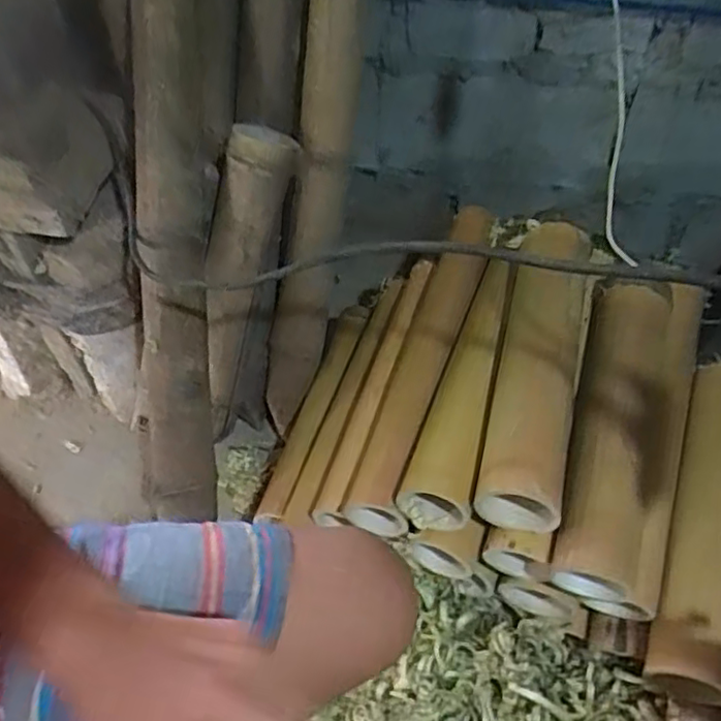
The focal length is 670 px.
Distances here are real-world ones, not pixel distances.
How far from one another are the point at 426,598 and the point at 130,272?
1.673 feet

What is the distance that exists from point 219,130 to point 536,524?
1.745 ft

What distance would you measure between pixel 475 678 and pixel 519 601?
0.12m

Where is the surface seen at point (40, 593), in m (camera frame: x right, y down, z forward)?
(-0.159, 0.116, 0.331)

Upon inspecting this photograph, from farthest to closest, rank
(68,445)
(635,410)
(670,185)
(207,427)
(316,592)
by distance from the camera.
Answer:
(670,185) → (68,445) → (207,427) → (635,410) → (316,592)

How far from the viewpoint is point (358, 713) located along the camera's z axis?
2.152 feet

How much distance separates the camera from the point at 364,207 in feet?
3.77

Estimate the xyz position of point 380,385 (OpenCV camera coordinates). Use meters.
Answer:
(0.024, 0.030, 0.798)

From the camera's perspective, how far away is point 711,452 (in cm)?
68.5

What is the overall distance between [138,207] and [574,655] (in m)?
0.63

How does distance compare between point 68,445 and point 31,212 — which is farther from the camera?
point 68,445

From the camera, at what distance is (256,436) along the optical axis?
968 mm

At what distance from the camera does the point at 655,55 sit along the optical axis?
1014 mm

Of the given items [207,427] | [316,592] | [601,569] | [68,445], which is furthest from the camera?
[68,445]

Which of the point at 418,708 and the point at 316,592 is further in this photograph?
the point at 418,708

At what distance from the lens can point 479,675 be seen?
63.5 centimetres

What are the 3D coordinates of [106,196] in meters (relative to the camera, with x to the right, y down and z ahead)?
(-0.301, -0.194, 0.791)

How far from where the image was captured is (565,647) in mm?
680

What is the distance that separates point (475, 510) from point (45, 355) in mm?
609

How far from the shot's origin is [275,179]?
2.296 feet

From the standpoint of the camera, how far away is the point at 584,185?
1132mm

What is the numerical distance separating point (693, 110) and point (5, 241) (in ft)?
3.27

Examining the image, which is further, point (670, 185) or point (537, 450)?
point (670, 185)
